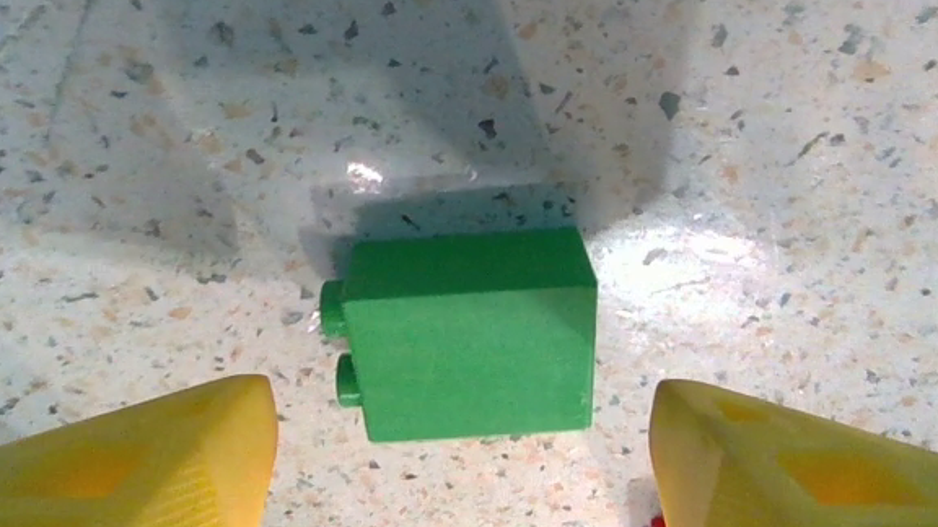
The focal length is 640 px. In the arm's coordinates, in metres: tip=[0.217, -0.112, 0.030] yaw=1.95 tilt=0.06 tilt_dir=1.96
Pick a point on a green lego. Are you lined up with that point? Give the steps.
Green lego: at (469, 332)
Going straight down, the gripper lands at: (458, 369)
Gap right in the picture ≈ 0.002 m
Gap up in the picture ≈ 0.008 m
Picture right, in the arm's axes = (cos(yaw), sin(yaw)) = (cos(1.95), sin(1.95)) = (-0.370, 0.929)
Picture up, in the arm's axes = (-sin(yaw), cos(yaw)) = (-0.929, -0.370)
Move = gap right × picture right + gap up × picture up = 0.002 × (-0.370, 0.929) + 0.008 × (-0.929, -0.370) = (-0.008, -0.001) m
Target = tip + move = (0.217, -0.112) + (-0.008, -0.001) = (0.209, -0.113) m
Distance to move = √((-0.008)² + (-0.001)²) = 0.008 m
Lined up (within 0.02 m)? 0.008 < 0.02, so yes
